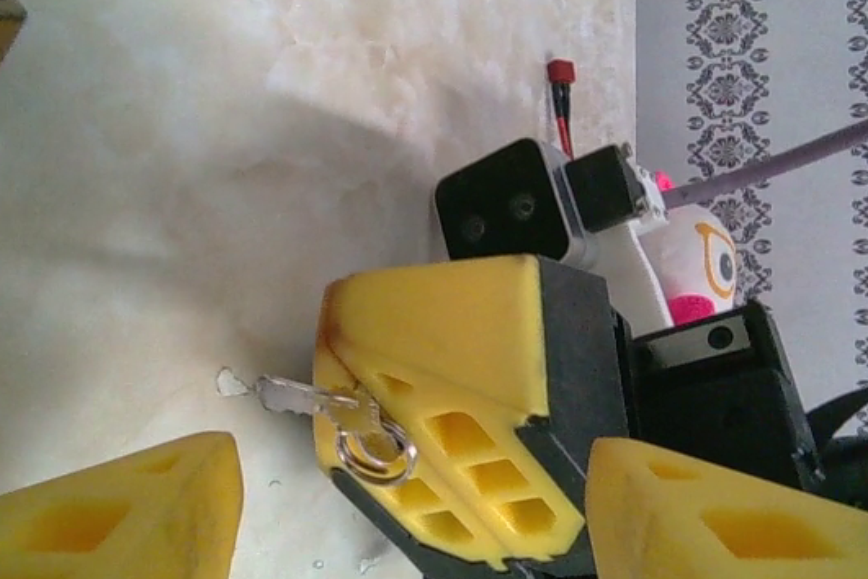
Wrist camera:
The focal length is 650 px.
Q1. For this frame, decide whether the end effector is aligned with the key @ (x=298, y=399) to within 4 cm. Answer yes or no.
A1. yes

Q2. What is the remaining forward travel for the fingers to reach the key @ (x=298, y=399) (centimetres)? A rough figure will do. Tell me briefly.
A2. The key @ (x=298, y=399) is 3 cm ahead.

